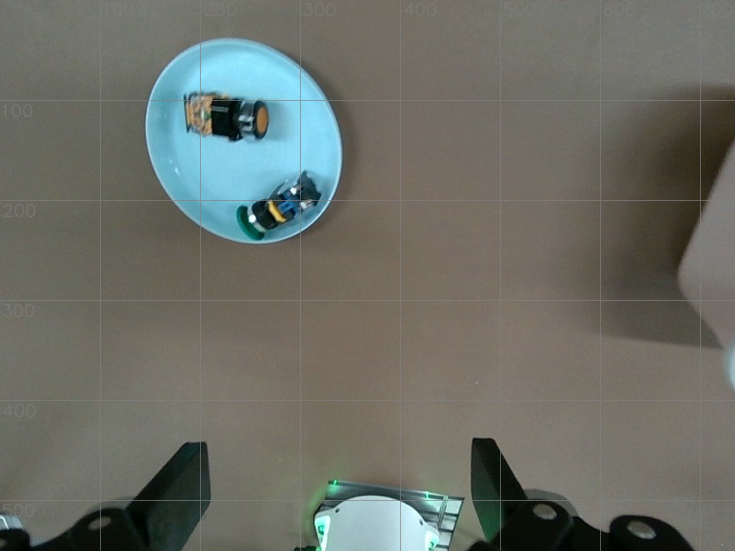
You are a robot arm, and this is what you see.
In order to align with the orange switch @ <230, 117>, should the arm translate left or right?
left

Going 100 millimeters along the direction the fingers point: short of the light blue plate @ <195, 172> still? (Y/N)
Y

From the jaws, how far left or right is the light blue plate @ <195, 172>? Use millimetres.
left by 164 millimeters

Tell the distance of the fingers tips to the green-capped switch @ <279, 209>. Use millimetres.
292 millimeters

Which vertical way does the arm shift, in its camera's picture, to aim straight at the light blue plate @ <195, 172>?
up

